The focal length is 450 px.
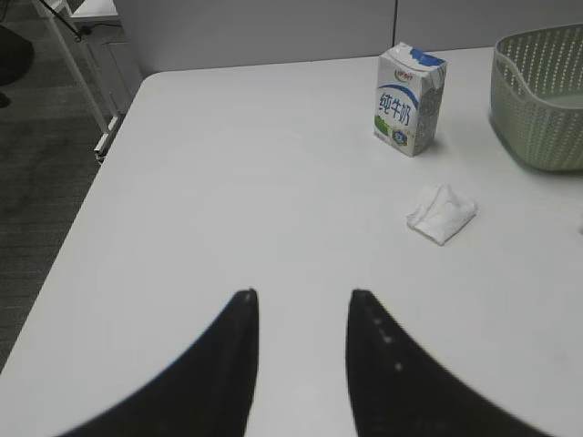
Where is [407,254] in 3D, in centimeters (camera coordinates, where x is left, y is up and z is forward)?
(-10.5, -4.5, 41.5)

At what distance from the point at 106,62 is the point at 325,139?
2.477 ft

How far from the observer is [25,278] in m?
1.224

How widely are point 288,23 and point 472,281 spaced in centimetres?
43.6

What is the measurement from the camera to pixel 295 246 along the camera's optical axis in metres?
0.433

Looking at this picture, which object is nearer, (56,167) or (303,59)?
(303,59)

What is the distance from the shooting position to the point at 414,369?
0.080m

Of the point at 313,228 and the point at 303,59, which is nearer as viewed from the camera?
the point at 313,228

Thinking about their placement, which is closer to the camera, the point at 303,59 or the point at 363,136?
the point at 363,136

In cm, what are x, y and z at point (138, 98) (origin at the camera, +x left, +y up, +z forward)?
(21.7, 15.0, 62.8)

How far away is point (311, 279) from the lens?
404 millimetres

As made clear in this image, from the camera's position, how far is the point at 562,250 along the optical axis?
1.331 feet

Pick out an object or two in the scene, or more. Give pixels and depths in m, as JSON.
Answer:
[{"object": "speckled milk carton", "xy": [411, 99], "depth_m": 0.447}]

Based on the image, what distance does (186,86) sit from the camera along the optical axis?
25.41 inches

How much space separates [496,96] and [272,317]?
34.2cm

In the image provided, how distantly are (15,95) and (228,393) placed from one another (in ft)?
7.149

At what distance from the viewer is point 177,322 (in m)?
0.383

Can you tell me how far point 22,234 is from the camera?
1.331 m
